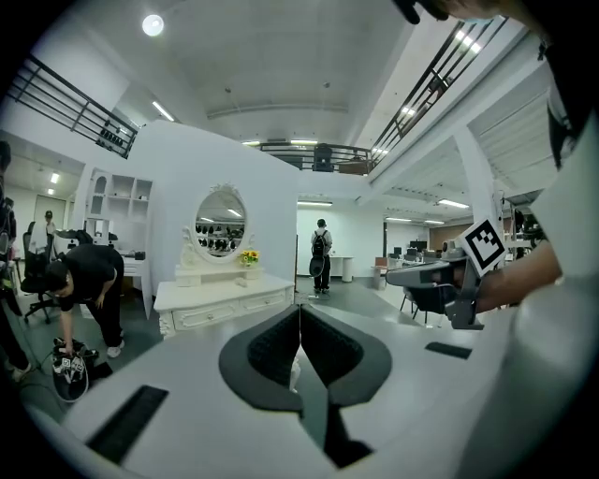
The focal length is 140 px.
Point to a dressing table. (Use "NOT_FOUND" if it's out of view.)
<226, 299>
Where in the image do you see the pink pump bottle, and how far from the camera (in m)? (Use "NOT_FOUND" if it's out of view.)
NOT_FOUND
